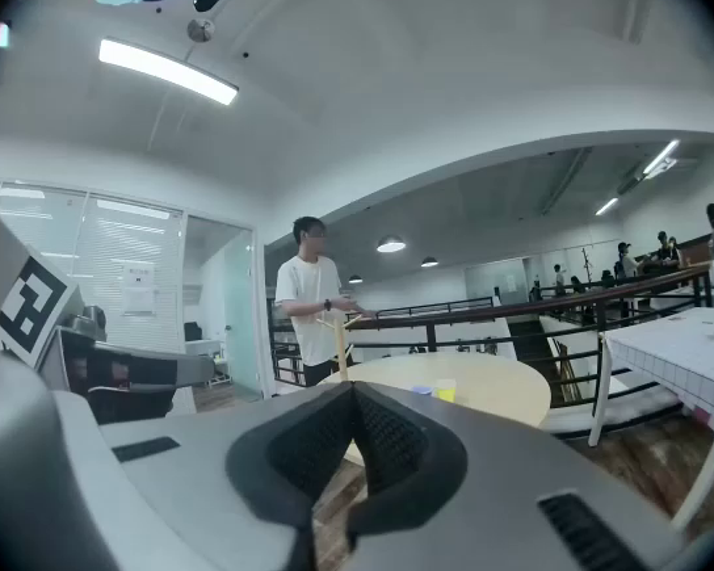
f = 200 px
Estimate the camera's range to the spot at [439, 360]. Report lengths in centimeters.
106.9
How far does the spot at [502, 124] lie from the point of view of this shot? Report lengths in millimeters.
1081
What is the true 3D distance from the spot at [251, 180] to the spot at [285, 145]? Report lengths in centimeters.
71.7
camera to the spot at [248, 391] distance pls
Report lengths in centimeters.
250.3
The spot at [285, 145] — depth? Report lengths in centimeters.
245.0
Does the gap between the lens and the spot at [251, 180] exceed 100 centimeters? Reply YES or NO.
YES
